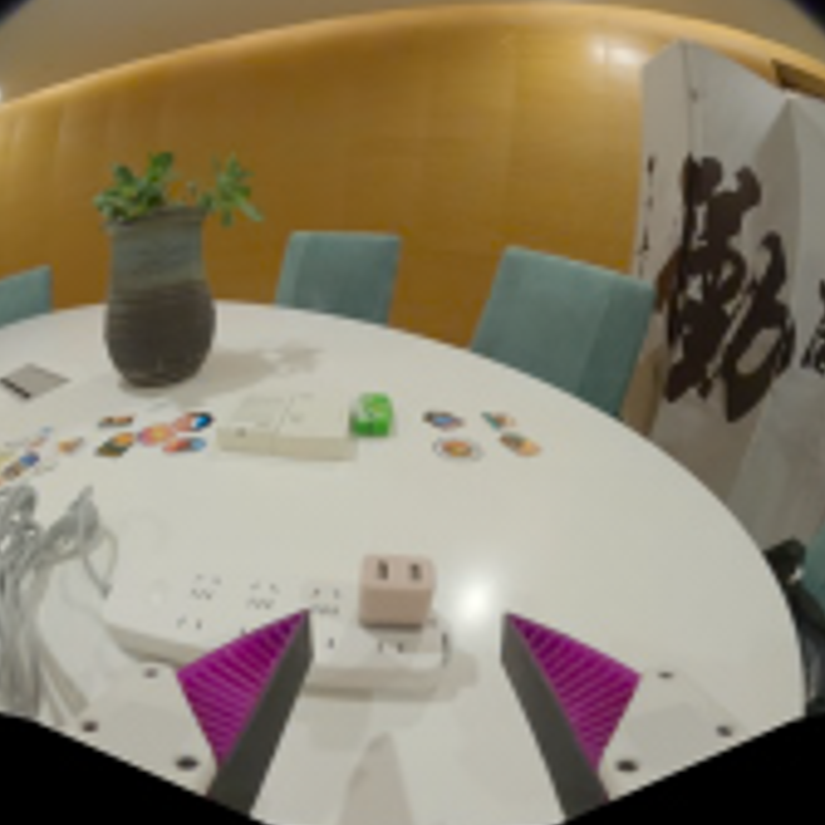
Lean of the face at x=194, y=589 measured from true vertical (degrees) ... 88
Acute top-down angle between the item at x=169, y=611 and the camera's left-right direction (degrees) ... 1
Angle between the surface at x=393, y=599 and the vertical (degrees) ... 4
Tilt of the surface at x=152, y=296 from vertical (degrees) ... 13
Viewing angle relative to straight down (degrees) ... 66
